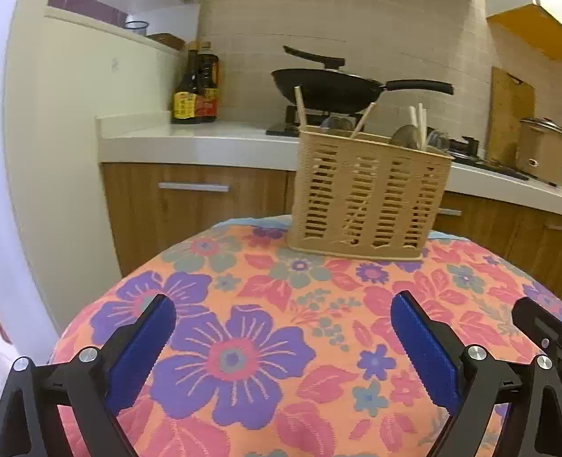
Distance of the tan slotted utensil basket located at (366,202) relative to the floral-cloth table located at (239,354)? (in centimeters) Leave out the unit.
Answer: 21.4
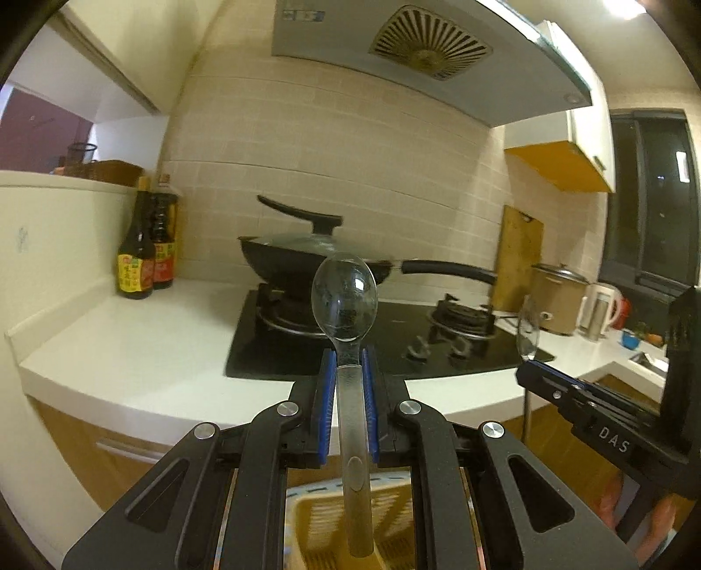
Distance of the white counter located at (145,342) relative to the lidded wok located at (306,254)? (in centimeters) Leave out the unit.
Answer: 29.6
